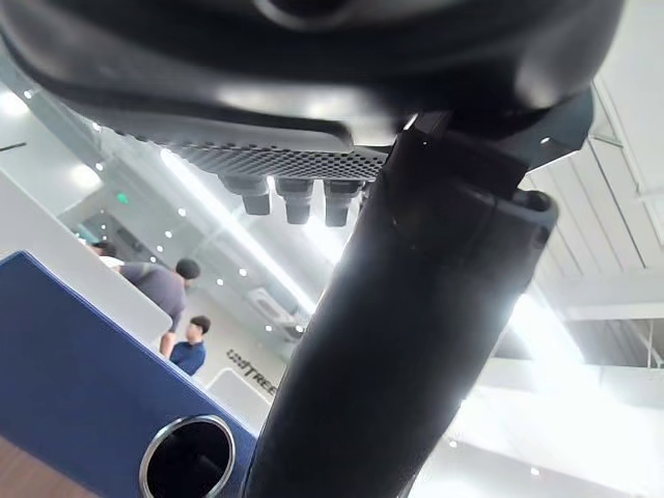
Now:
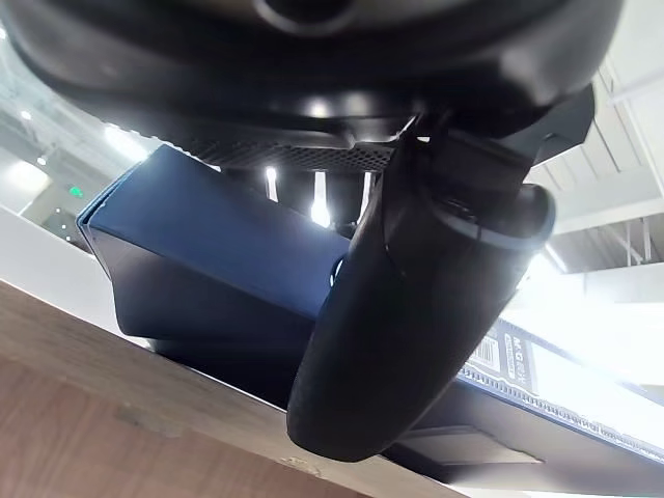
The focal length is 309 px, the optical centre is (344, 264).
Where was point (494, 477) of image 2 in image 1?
out of view
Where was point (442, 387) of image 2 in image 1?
on the gripper
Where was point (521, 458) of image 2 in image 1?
out of view
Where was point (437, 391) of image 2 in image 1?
on the gripper
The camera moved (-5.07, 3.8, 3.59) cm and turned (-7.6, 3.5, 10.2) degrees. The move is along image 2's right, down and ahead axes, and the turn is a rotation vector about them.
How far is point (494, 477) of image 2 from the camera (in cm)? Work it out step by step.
In image 1: out of view, so can't triangulate
Depth by eye ≈ 14.4 cm
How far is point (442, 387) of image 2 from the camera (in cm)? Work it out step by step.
In image 1: it moves with the camera, so can't triangulate
Depth by eye ≈ 6.0 cm
